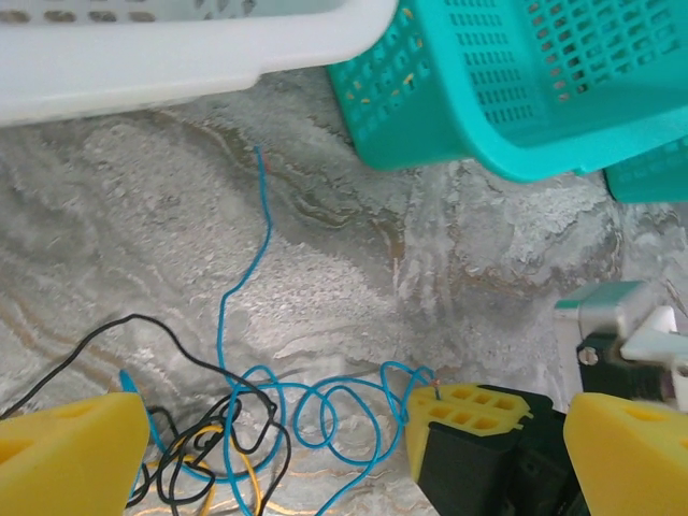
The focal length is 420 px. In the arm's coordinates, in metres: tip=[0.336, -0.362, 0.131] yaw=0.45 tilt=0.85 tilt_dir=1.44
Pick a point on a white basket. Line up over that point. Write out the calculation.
White basket: at (77, 58)
Where the gripper would land: (222, 388)
Error right in the image ≈ -0.061 m
Error up in the image ≈ 0.069 m
Image right, in the arm's axes = (cos(yaw), sin(yaw)) = (cos(0.45), sin(0.45)) = (0.900, 0.435)
Image up, in the arm's axes = (-sin(yaw), cos(yaw)) = (-0.435, 0.900)
Move = error right · image right + error up · image up = -0.061 · (0.900, 0.435) + 0.069 · (-0.435, 0.900) = (-0.085, 0.036) m
Goal = tip + move = (0.336, -0.362) + (-0.085, 0.036) = (0.251, -0.326) m
Distance to move = √((-0.085)² + 0.036²) = 0.092 m
Lined up already (within 0.02 m)? 0.092 ≥ 0.02, so no
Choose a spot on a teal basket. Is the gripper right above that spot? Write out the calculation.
Teal basket: at (543, 88)
Where the gripper would land: (222, 388)
Error right in the image ≈ 0.234 m
Error up in the image ≈ 0.222 m
Image right, in the arm's axes = (cos(yaw), sin(yaw)) = (cos(0.45), sin(0.45)) = (0.900, 0.435)
Image up, in the arm's axes = (-sin(yaw), cos(yaw)) = (-0.435, 0.900)
Move = error right · image right + error up · image up = 0.234 · (0.900, 0.435) + 0.222 · (-0.435, 0.900) = (0.114, 0.302) m
Goal = tip + move = (0.336, -0.362) + (0.114, 0.302) = (0.450, -0.060) m
Distance to move = √(0.114² + 0.302²) = 0.323 m
Lined up (within 0.02 m)? 0.323 ≥ 0.02, so no
